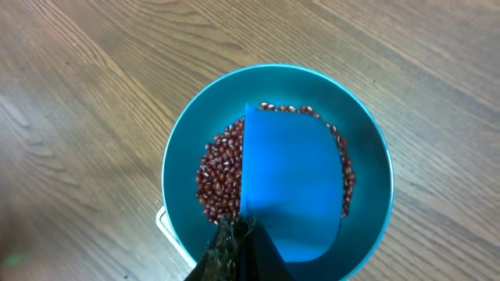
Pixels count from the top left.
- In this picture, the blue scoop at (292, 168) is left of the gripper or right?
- Right
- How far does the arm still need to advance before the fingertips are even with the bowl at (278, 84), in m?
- About 0.14 m
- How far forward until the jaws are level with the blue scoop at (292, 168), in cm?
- About 2 cm
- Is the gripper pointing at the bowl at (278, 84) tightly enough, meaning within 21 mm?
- No
